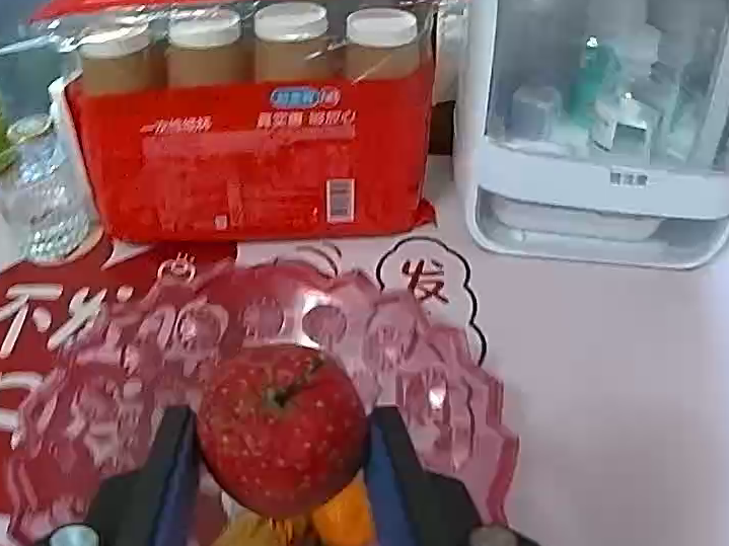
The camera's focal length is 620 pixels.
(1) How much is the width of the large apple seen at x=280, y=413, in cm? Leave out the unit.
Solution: 3.1
